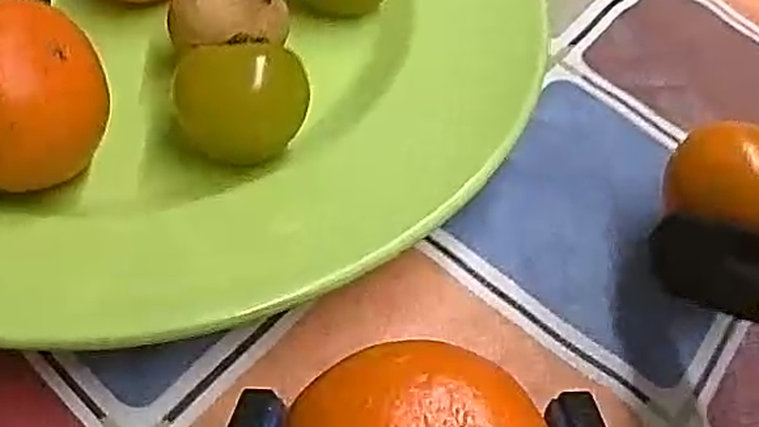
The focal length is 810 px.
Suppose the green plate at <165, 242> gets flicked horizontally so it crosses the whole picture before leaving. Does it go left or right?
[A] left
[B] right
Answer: [B] right
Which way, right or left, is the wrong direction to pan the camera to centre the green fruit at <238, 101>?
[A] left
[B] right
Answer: [B] right
